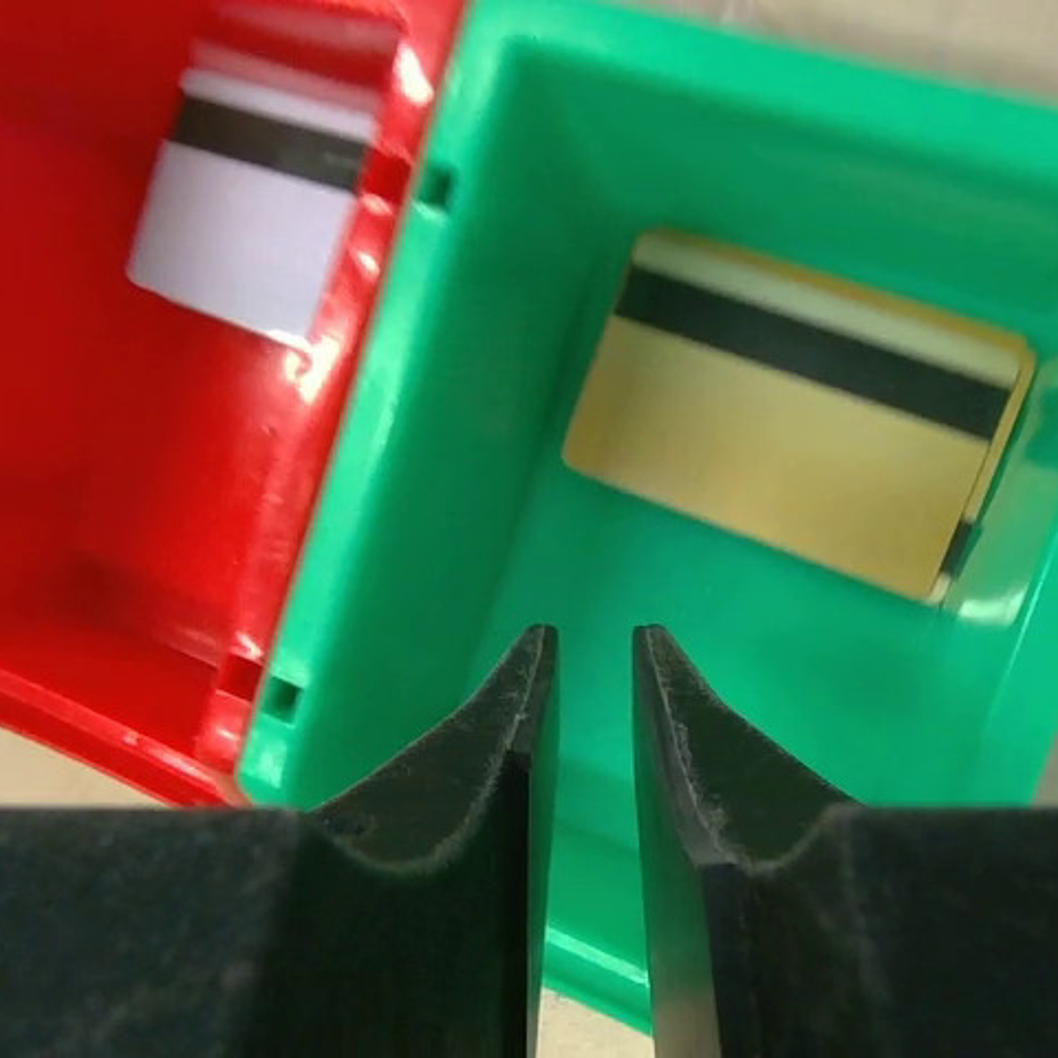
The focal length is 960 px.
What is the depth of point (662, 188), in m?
0.19
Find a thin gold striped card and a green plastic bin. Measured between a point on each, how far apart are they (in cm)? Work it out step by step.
Thin gold striped card: pixel (796, 406), depth ~ 20.7 cm
Green plastic bin: pixel (1050, 219), depth ~ 14.7 cm
Gap in the image plane ~ 3.4 cm
Depth gap = 20.7 - 14.7 = 6.0 cm
Distance = sqrt(gap in the image plane**2 + depth gap**2) = sqrt(3.4**2 + 6.0**2) = 6.9 cm
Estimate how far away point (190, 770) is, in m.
0.21
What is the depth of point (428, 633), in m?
0.20
